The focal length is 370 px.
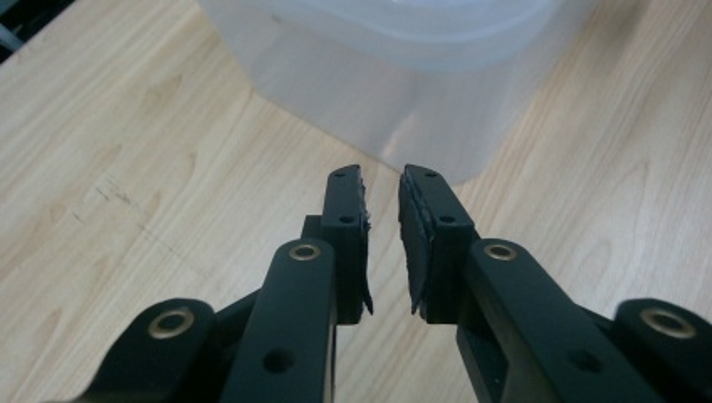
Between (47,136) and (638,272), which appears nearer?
(638,272)

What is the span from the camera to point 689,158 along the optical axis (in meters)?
0.176

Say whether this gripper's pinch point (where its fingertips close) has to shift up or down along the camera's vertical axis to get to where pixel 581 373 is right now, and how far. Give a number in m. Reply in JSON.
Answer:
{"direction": "down", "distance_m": 0.021}

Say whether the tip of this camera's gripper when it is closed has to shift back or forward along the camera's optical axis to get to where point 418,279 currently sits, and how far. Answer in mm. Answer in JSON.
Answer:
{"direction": "back", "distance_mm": 23}

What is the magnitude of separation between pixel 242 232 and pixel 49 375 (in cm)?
12.3

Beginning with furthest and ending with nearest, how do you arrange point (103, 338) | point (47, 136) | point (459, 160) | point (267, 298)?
point (47, 136) → point (103, 338) → point (459, 160) → point (267, 298)

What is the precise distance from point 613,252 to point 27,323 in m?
0.309

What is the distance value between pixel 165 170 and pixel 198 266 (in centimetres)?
7.4

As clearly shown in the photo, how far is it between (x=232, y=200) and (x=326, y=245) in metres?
0.152

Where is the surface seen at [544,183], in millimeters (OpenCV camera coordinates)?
(96, -9, 184)

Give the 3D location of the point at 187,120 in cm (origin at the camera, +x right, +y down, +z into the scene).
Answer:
(-11.6, -5.6, 25.0)

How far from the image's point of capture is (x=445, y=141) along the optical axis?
6.27 inches

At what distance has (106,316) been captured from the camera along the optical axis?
198 millimetres

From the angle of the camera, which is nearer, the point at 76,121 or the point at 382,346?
the point at 382,346

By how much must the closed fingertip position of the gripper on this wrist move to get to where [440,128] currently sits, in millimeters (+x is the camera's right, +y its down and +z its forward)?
(25, -32, 40)

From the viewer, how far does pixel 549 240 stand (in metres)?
0.172

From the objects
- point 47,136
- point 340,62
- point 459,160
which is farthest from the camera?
point 47,136

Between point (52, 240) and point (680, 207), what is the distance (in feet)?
1.137

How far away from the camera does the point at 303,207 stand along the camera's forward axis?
204mm

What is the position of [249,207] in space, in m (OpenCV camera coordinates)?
(-0.062, 0.003, 0.210)

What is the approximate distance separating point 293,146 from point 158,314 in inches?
6.70

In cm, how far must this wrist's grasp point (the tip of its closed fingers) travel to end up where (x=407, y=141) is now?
7.1

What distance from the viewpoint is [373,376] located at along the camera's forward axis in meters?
0.161

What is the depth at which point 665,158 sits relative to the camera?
0.178m

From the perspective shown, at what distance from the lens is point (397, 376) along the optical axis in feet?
0.524

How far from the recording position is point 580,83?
0.205 m

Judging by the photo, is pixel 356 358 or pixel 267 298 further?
pixel 356 358
